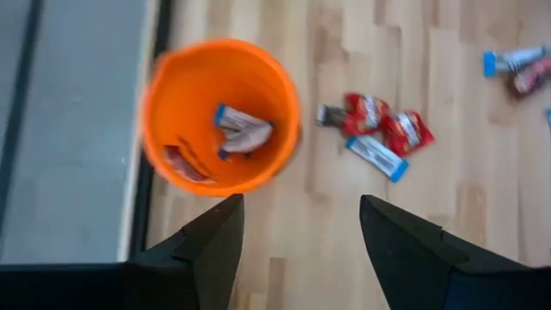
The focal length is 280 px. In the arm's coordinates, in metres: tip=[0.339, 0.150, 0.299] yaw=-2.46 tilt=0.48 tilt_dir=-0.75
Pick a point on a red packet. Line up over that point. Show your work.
Red packet: at (408, 134)
Where the gripper would land: (300, 197)
Gap right in the image ≈ 0.151 m
Gap up in the image ≈ 0.088 m
Image right, in the arm's axes = (cos(yaw), sin(yaw)) = (cos(-2.46), sin(-2.46)) = (-0.777, -0.630)
Image up, in the arm's axes = (-sin(yaw), cos(yaw)) = (0.630, -0.777)
Move = gap right * image right + gap up * image up = 0.151 * (-0.777, -0.630) + 0.088 * (0.630, -0.777) = (-0.062, -0.164) m
Goal = tip + move = (0.339, 0.150) + (-0.062, -0.164) = (0.277, -0.014) m
Length of the move = sqrt((-0.062)^2 + (-0.164)^2) = 0.175 m
Lined up before moving (within 0.02 m)? 0.175 >= 0.02, so no
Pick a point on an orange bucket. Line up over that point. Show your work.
Orange bucket: at (225, 71)
Where the gripper would land: (300, 197)
Gap right in the image ≈ -0.090 m
Gap up in the image ≈ 0.150 m
Image right, in the arm's axes = (cos(yaw), sin(yaw)) = (cos(-2.46), sin(-2.46)) = (-0.777, -0.630)
Image up, in the arm's axes = (-sin(yaw), cos(yaw)) = (0.630, -0.777)
Move = gap right * image right + gap up * image up = -0.090 * (-0.777, -0.630) + 0.150 * (0.630, -0.777) = (0.164, -0.060) m
Goal = tip + move = (0.339, 0.150) + (0.164, -0.060) = (0.503, 0.090) m
Length of the move = sqrt(0.164^2 + (-0.060)^2) = 0.175 m
Lined up before moving (within 0.02 m)? 0.175 >= 0.02, so no
